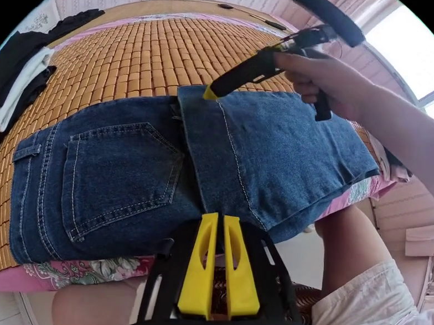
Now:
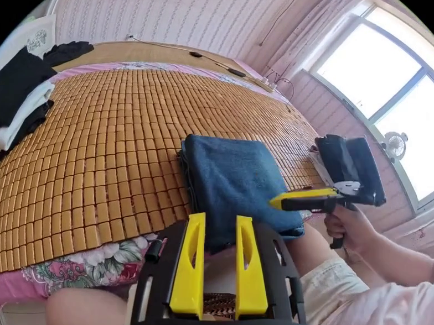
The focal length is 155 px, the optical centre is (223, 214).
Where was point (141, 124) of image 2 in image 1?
[163, 70]
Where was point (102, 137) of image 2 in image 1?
[109, 90]
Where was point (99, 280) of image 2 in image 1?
[111, 276]
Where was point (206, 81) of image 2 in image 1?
[241, 29]
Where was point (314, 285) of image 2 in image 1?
[362, 294]
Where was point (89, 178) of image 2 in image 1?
hidden
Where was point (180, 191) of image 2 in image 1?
hidden
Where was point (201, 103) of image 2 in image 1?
[239, 48]
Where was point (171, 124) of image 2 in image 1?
[203, 68]
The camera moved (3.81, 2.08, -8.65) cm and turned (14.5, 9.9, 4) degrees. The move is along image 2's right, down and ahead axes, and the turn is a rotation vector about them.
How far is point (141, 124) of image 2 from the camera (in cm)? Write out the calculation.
Match in image 1: (163, 70)
Lens distortion: too large to triangulate
Estimated depth ≈ 34.8 cm
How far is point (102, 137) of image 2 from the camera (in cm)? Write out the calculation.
Match in image 1: (109, 90)
Lens distortion: too large to triangulate
Estimated depth ≈ 27.5 cm
